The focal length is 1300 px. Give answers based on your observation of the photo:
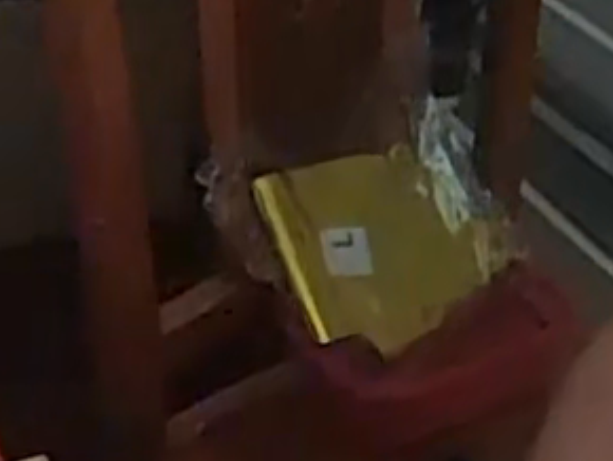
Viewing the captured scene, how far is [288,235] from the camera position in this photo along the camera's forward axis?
0.956 m

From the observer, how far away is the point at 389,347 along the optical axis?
102.9cm

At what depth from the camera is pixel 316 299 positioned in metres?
0.974

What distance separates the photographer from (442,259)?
1.082m

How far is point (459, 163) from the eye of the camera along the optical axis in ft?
3.703

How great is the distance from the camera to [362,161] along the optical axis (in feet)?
3.380
